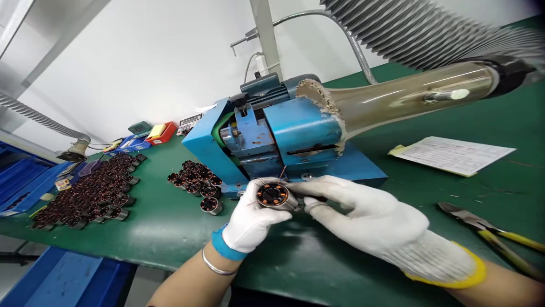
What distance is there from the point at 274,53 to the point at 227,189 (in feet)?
1.98

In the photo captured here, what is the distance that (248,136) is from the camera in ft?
0.85

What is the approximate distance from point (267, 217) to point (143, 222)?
1.345 ft

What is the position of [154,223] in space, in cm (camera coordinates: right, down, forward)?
(-31.2, 26.6, 31.6)

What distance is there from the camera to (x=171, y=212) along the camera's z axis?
0.34 metres

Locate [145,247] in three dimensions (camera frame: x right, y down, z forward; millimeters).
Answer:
(-292, 310, 264)

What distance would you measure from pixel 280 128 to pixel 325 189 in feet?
0.38

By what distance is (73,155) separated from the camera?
0.51m

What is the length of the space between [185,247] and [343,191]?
1.099ft

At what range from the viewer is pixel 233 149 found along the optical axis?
0.23 metres

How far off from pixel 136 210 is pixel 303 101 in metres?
0.60

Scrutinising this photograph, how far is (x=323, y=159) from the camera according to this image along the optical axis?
0.28m

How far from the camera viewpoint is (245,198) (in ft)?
0.71

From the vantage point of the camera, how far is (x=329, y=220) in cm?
20.1

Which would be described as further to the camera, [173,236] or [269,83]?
[269,83]

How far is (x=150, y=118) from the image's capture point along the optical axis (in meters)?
0.71

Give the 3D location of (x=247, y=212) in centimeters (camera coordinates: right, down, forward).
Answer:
(-3.2, 10.3, 19.9)

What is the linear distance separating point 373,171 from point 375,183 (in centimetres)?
2.5

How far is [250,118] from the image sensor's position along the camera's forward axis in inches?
11.82
